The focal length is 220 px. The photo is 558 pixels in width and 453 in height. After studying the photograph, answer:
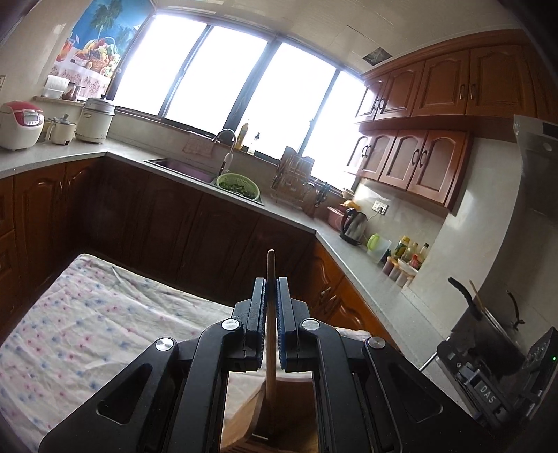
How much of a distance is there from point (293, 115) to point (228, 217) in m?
1.215

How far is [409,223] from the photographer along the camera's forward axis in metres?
1.244

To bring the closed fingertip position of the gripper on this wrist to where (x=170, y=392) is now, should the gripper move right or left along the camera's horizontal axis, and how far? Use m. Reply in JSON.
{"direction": "left", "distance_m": 0.029}

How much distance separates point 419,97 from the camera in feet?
2.827

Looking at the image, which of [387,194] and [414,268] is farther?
[387,194]

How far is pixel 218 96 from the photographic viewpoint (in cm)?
165.3

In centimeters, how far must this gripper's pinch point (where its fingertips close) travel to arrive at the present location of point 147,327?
29.7

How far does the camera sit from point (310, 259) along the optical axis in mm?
1266

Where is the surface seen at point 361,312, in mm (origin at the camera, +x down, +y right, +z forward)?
(316, 354, 720)

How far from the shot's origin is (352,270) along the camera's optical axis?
0.877m

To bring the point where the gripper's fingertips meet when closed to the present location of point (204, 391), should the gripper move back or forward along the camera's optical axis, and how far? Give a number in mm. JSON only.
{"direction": "back", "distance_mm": 87}

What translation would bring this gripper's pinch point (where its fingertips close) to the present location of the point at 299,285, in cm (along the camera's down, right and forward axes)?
(30.5, 18.8, 112.7)

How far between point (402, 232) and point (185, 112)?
2.043 m

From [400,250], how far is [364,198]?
0.830 metres

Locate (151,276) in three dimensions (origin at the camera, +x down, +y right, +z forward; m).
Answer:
(0.338, -0.820, 1.329)

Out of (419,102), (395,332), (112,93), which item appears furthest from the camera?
(112,93)

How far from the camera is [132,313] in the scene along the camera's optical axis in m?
0.304

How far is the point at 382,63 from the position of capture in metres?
1.217

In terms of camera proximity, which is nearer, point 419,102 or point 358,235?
point 419,102

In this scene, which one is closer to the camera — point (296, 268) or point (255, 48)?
point (296, 268)

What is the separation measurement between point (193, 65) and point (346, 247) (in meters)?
2.039

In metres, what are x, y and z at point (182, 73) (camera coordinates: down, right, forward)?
(-1.440, -0.793, 1.500)

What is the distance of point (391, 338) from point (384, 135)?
1.404 metres

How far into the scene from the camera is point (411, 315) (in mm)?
667

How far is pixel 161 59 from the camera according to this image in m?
1.401

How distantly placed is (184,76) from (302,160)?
137.7 cm

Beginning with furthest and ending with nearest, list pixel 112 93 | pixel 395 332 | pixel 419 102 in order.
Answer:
pixel 112 93, pixel 419 102, pixel 395 332
